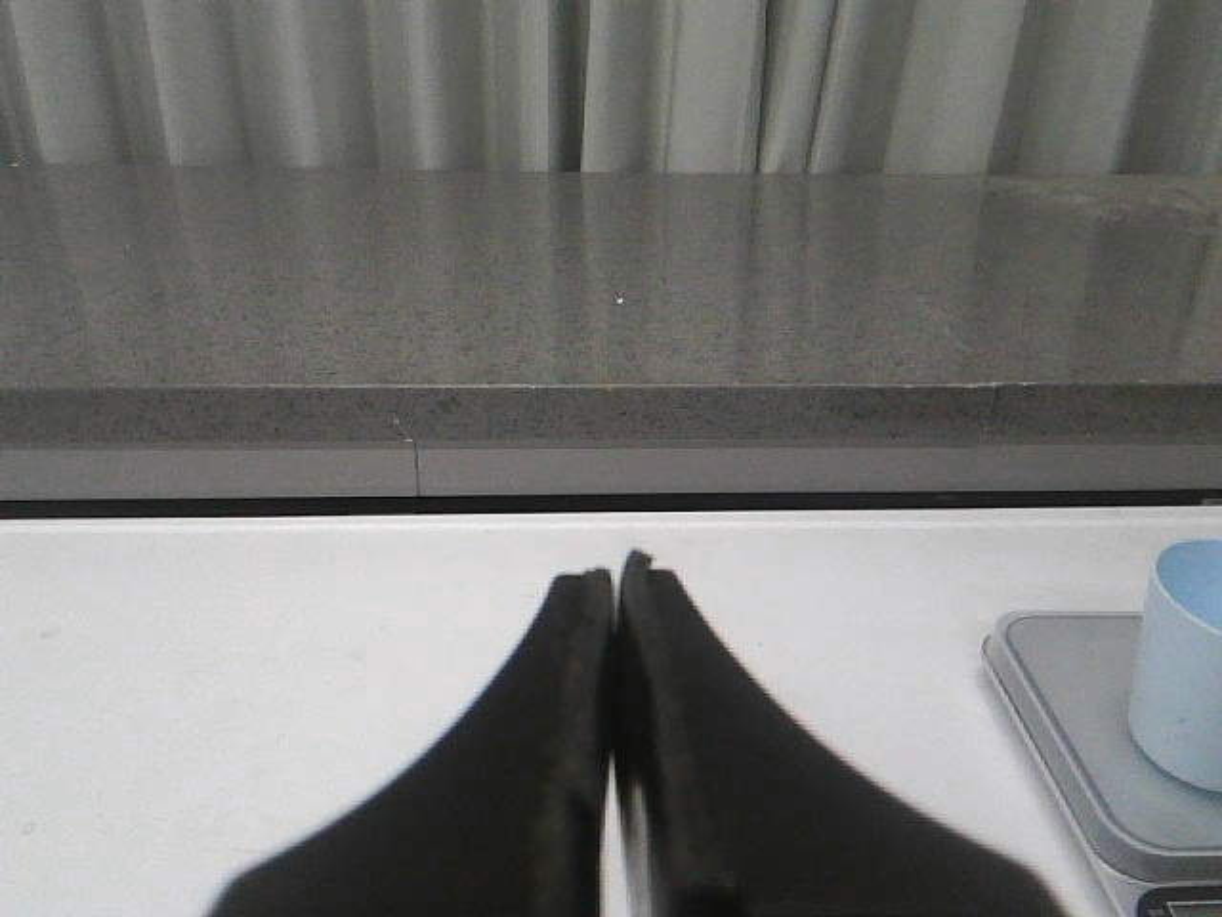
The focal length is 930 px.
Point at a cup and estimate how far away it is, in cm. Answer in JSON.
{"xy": [1177, 669], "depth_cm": 37.1}
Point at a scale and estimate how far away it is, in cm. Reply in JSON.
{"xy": [1148, 830], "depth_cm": 36.5}
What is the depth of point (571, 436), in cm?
60.2
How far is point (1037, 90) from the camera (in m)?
1.191
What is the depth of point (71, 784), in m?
0.423
